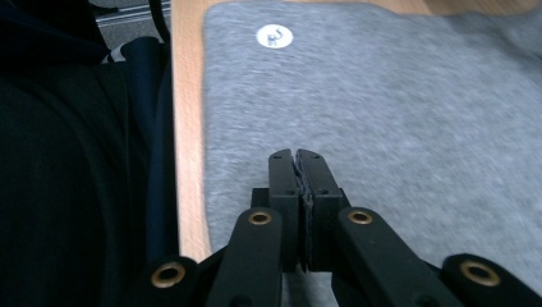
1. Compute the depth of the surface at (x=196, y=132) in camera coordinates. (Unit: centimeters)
I'd say 17.7 centimeters.
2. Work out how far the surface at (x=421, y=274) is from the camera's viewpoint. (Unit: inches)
2.0 inches, roughly.
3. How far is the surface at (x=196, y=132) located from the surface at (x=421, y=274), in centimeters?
Just about 15.0 centimeters.
